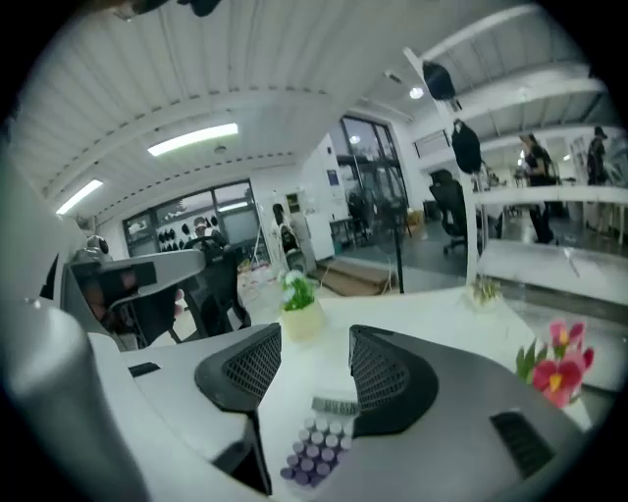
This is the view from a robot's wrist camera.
how far away is the spot at (x=266, y=295) from the camera in this shot
(A) 38 centimeters
(B) 284 centimeters
(C) 145 centimeters
(D) 75 centimeters
B
What's the camera's distance to the spot at (x=304, y=131)?
(A) 429 centimeters
(B) 242 centimeters
B
please estimate depth for the spot at (x=235, y=271)
(A) 30 centimeters
(B) 56 centimeters
(C) 197 centimeters
(D) 105 centimeters
D
How far from the camera would you say the spot at (x=361, y=250) is?
(A) 809 centimeters
(B) 327 centimeters
(C) 514 centimeters
(D) 208 centimeters
B
Can you tell if the spot at (x=316, y=182) is more than 300 centimeters away from the camera?
(A) Yes
(B) No
A
between the spot at (x=232, y=225) and the spot at (x=339, y=171) which is further from camera
(A) the spot at (x=339, y=171)
(B) the spot at (x=232, y=225)
A
